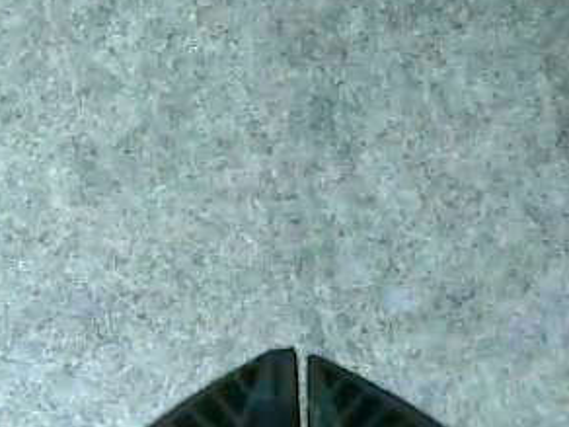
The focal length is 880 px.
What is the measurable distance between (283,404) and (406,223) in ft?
0.43

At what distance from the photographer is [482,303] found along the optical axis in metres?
0.24

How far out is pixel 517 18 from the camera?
231 millimetres

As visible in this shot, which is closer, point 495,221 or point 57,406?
point 495,221

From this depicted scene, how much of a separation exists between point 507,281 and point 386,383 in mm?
46

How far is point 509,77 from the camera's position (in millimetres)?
233

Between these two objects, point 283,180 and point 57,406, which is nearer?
point 283,180

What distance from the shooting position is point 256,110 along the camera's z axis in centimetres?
24.8

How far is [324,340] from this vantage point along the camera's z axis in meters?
0.26

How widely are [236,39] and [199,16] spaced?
1.2 centimetres

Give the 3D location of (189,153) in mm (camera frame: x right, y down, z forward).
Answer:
(-27, -17, 254)

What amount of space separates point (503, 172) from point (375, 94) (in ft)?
0.14

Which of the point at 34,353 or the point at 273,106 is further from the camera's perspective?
the point at 34,353

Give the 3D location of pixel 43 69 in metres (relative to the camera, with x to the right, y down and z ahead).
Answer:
(-0.069, -0.041, 0.260)

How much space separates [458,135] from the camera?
238 mm

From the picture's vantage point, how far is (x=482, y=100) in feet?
0.77

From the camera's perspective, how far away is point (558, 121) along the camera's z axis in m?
0.23

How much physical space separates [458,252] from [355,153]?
4.0 cm

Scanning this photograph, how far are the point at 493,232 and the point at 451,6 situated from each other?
0.06 meters

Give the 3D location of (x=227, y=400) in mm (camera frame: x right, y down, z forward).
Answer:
(-8, 26, 123)

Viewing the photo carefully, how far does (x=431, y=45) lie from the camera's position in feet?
0.78
